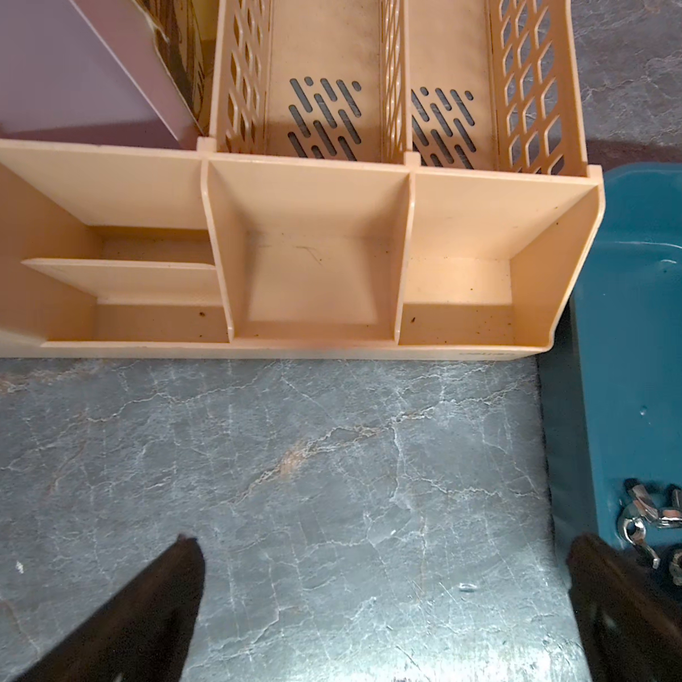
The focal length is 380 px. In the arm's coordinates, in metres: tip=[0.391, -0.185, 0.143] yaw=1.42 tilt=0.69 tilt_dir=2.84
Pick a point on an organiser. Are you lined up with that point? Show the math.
Organiser: pixel (316, 266)
Where the gripper would land if it went straight down: (357, 479)
Offset right in the image ≈ -0.024 m
Offset up in the image ≈ 0.108 m
Image right, in the arm's axes = (cos(yaw), sin(yaw)) = (cos(1.42), sin(1.42)) = (0.150, 0.989)
Image up, in the arm's axes = (-sin(yaw), cos(yaw)) = (-0.989, 0.150)
Move = offset right × image right + offset up × image up = -0.024 × (0.150, 0.989) + 0.108 × (-0.989, 0.150) = (-0.110, -0.008) m
Target = tip + move = (0.391, -0.185) + (-0.110, -0.008) = (0.281, -0.193) m
Length of the move = √((-0.110)² + (-0.008)²) = 0.110 m
Lined up (within 0.02 m)? 0.110 ≥ 0.02, so no
